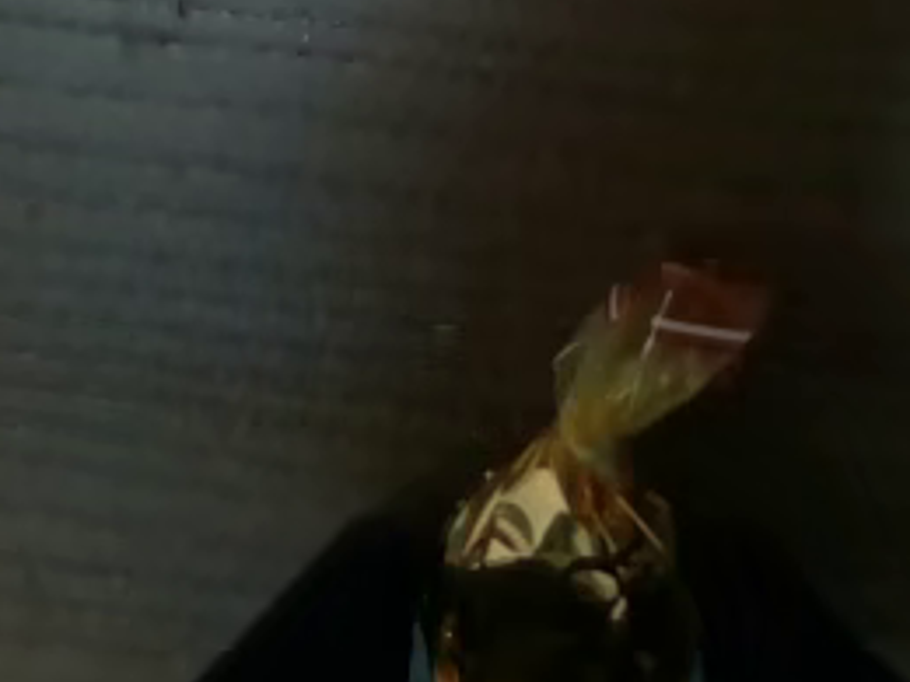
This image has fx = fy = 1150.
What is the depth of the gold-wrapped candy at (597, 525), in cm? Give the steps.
Physical span ≈ 1.5 cm
Edges: (465, 499), (671, 540)
Apparent span = √((671 - 465)² + (540 - 499)²) = 210 px
Distance = focal length · physical span / apparent span = 1150 · 1.5 / 210 = 8.2 cm
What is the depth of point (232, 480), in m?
0.099
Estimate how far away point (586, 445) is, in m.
0.084
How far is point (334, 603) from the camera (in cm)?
7.1
